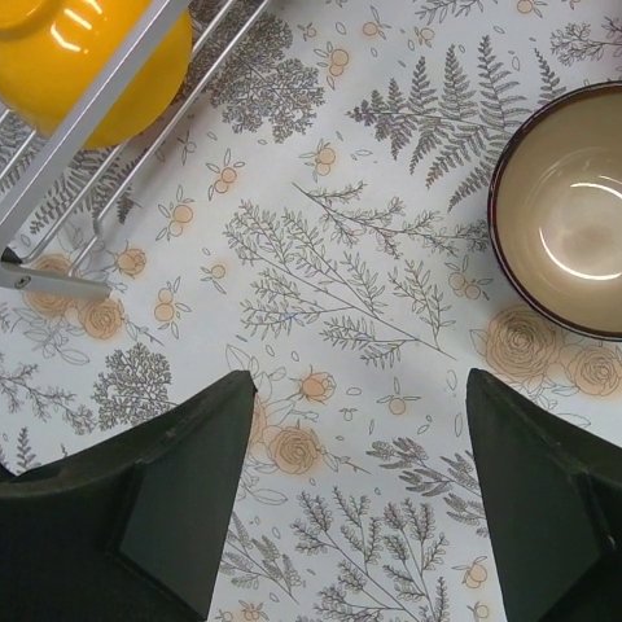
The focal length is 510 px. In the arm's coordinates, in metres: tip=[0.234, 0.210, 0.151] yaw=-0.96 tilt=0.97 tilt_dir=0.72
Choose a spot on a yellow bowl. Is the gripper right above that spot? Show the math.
Yellow bowl: at (39, 51)
Where the gripper would land: (402, 372)
Gap right in the image ~ -0.148 m
Gap up in the image ~ 0.140 m
Image right, in the arm's axes = (cos(yaw), sin(yaw)) = (cos(-0.96), sin(-0.96)) = (0.574, -0.819)
Image up, in the arm's axes = (-sin(yaw), cos(yaw)) = (0.819, 0.574)
Move = gap right * image right + gap up * image up = -0.148 * (0.574, -0.819) + 0.140 * (0.819, 0.574) = (0.030, 0.202) m
Goal = tip + move = (0.234, 0.210) + (0.030, 0.202) = (0.264, 0.412) m
Distance to move = sqrt(0.030**2 + 0.202**2) = 0.204 m
Lined up (within 0.02 m)? 0.204 >= 0.02, so no
